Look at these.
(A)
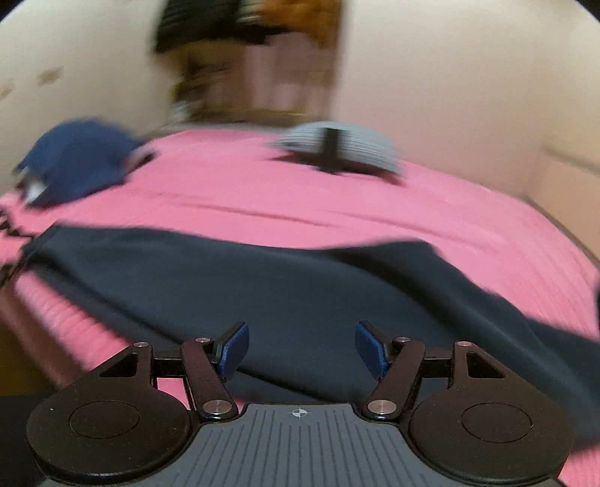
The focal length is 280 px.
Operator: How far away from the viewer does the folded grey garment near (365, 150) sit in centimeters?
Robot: approximately 72.9 centimetres
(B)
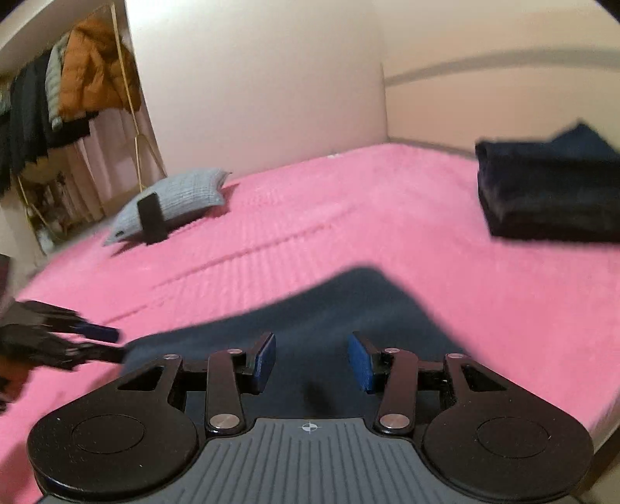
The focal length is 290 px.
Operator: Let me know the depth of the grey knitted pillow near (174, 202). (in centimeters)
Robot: approximately 76.1 centimetres
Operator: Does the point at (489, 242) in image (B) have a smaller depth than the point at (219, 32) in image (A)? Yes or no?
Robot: yes
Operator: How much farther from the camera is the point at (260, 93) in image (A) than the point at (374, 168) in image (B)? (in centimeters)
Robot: 81.3 centimetres
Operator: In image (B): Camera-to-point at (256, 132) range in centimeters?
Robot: approximately 129.4 centimetres
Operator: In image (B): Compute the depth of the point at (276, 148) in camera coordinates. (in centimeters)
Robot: approximately 134.7 centimetres
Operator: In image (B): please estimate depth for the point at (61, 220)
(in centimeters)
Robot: approximately 163.1 centimetres
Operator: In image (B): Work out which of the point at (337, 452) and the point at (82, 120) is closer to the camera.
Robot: the point at (337, 452)
